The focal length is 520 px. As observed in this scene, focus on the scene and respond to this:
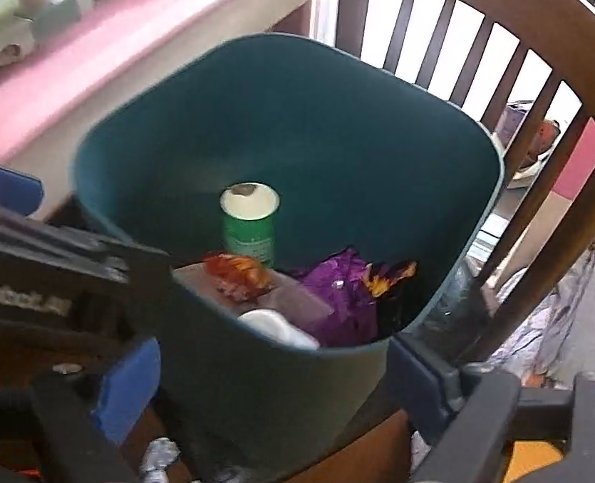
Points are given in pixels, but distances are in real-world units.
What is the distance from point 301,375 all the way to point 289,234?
261 millimetres

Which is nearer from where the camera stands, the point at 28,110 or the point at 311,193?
the point at 28,110

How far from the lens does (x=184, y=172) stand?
1.367ft

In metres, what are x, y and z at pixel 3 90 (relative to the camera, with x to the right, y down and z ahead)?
(-0.213, -0.108, 0.331)

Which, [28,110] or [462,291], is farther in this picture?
[462,291]

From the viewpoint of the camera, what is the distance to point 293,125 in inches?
16.89

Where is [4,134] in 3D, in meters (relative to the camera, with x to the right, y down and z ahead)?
(-0.194, -0.070, 0.310)

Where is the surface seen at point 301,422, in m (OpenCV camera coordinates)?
(0.003, 0.115, 0.324)

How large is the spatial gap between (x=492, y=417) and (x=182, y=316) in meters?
0.210

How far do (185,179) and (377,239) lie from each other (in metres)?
0.169

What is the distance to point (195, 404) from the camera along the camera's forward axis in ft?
1.362

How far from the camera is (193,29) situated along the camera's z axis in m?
0.425

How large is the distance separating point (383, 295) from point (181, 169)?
192 millimetres

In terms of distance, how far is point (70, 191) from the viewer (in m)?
0.397

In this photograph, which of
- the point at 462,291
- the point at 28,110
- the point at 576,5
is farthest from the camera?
the point at 462,291

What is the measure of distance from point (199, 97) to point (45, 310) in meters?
0.296

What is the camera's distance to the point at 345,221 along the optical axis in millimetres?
462

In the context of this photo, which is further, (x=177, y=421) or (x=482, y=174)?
(x=177, y=421)

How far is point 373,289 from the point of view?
43.6 centimetres

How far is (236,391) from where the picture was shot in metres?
0.312

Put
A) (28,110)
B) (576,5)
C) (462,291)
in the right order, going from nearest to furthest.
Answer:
(28,110)
(576,5)
(462,291)

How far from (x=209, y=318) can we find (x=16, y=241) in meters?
0.150

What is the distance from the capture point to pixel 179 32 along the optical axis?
407mm
